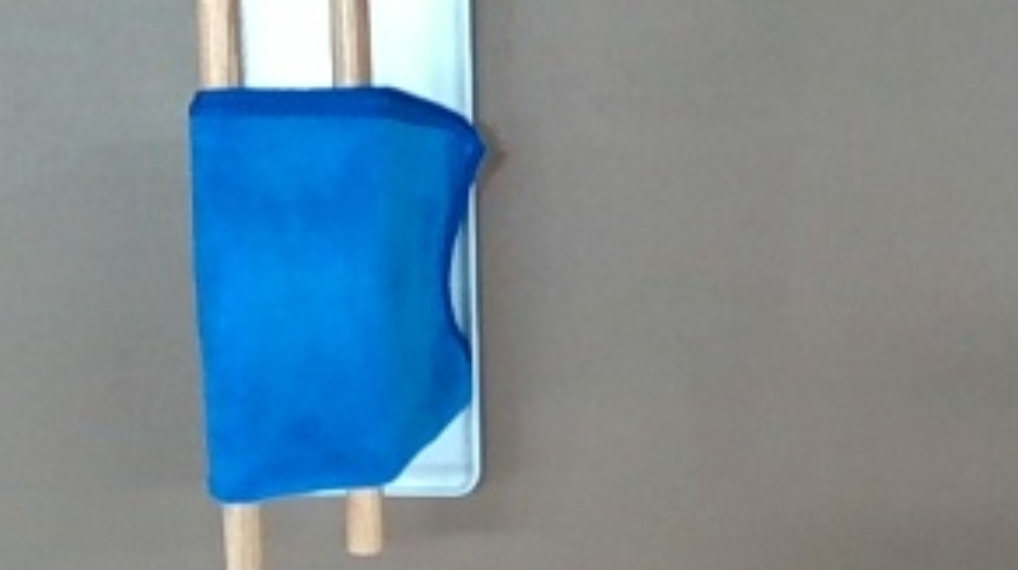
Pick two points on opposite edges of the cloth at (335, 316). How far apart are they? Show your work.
Actual size ~ 15.0 cm
Opposite edges: (335, 89), (335, 487)
Size in pixels = 487 - 89 = 398 px
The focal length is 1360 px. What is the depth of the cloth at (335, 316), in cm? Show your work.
Depth = focal length * actual size / size in pixels = 1360 * 15.0 / 398 = 51.3 cm
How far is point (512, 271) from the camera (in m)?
0.628
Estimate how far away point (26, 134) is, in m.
0.623
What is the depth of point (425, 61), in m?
0.608
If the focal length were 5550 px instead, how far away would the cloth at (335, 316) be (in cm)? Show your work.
Depth = focal length * actual size / size in pixels = 5550 * 15.0 / 398 = 209.2 cm
